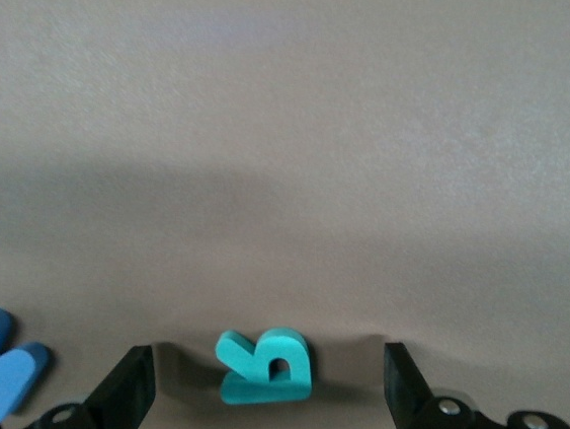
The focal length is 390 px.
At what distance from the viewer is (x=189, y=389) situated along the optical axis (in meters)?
0.155

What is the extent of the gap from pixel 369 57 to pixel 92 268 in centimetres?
13.0

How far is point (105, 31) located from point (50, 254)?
0.086 m

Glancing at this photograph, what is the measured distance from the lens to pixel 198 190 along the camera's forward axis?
14.7cm

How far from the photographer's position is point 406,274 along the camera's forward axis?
148 mm

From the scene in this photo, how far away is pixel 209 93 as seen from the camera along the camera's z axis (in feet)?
0.469

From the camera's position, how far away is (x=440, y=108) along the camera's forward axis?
0.462 feet

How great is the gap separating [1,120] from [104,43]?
0.048 meters

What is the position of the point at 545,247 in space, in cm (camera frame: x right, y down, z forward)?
(9.9, 1.3, 14.5)

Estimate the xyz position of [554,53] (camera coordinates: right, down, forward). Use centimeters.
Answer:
(9.8, -5.9, 13.7)

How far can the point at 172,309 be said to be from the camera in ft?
0.499

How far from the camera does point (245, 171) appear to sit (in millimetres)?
146

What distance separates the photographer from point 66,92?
0.475ft

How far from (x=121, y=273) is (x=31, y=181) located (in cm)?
4.8

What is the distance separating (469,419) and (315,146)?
96 millimetres

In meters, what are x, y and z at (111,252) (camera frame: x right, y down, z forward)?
(-0.066, 0.014, 0.151)

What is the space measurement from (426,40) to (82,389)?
0.614 ft

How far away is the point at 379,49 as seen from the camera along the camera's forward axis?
139 millimetres
